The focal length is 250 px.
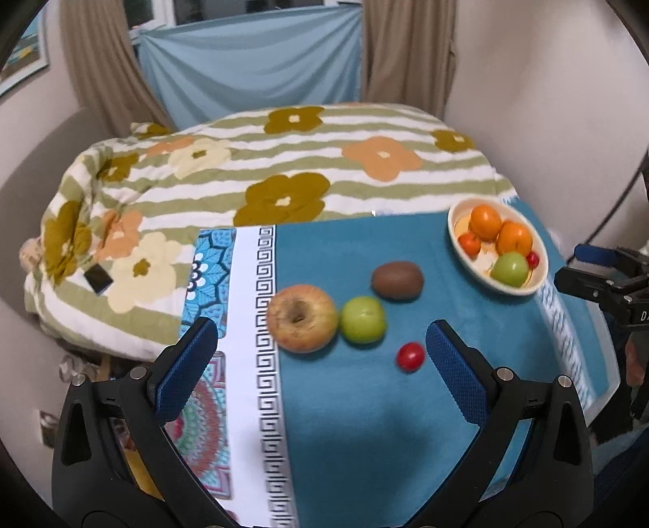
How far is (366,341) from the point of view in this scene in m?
0.24

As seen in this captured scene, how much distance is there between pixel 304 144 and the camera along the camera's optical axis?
2.911 ft

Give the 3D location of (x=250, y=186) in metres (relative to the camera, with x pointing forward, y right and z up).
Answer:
(0.751, -0.229, 0.195)

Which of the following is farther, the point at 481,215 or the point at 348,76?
the point at 348,76

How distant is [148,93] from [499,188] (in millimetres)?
1817

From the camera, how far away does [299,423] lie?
0.694ft

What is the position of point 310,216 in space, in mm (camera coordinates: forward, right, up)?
(642, -32, 82)

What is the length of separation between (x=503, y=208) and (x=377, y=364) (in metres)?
0.36

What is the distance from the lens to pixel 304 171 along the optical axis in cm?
76.9

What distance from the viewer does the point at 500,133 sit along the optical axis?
860mm

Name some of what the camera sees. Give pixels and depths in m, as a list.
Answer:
- green fruit (362, 319): 0.240 m
- kiwi (398, 280): 0.283 m
- apple (302, 317): 0.231 m
- cloth (365, 426): 0.208 m
- tomato (410, 356): 0.232 m

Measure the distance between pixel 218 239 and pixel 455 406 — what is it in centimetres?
40.0

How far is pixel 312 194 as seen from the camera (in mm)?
705

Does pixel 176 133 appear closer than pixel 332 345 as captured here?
No

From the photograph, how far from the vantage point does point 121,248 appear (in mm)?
607

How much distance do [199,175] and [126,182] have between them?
0.35 metres

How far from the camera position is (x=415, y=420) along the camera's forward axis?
0.21 metres

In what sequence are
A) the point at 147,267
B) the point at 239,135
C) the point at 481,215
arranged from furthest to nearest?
the point at 239,135
the point at 147,267
the point at 481,215
